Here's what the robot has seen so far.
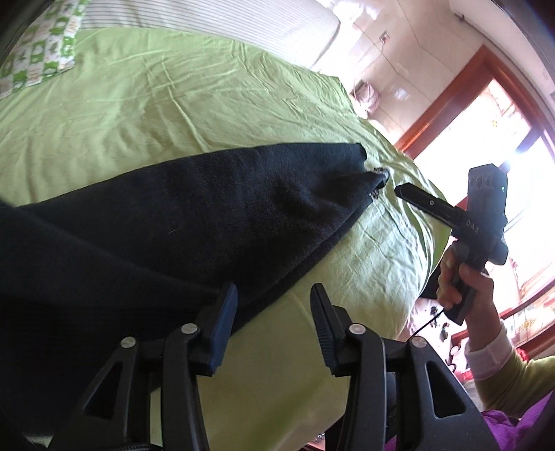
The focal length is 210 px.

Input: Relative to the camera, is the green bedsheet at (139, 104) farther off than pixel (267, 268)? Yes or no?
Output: Yes.
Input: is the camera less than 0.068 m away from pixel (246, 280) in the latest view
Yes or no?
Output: No.
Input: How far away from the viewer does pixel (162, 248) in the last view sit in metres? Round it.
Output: 0.13 m.
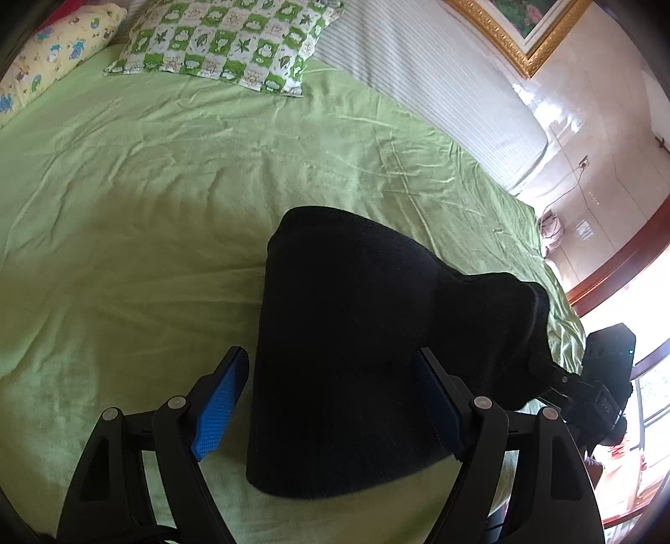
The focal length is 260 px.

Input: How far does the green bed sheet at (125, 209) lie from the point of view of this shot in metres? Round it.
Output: 0.14 m.
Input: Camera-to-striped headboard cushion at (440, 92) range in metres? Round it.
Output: 0.44 m.
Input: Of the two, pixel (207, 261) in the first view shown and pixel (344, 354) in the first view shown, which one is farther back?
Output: Pixel (207, 261) in the first view shown.
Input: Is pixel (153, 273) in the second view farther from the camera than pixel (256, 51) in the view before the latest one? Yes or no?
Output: No.
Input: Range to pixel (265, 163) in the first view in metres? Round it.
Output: 0.19 m.
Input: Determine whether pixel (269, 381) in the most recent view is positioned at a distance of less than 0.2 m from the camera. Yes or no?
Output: Yes.
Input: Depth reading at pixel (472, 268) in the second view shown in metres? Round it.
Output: 0.31 m.
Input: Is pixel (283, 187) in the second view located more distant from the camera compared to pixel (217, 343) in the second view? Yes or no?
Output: Yes.
